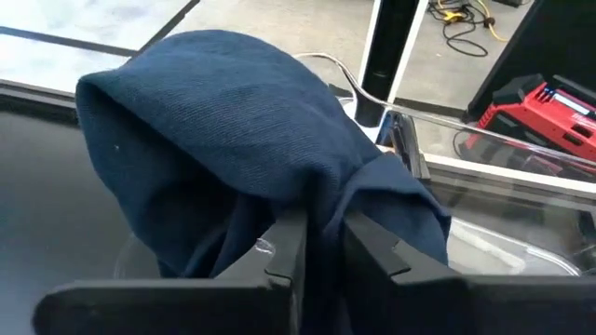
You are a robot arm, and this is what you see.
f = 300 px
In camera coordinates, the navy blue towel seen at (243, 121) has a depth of 0.091 metres.
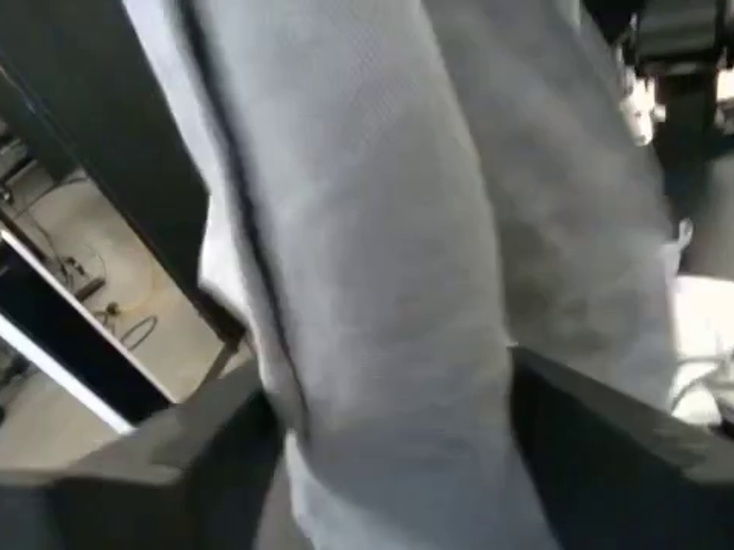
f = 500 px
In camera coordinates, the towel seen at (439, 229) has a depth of 0.079 metres.
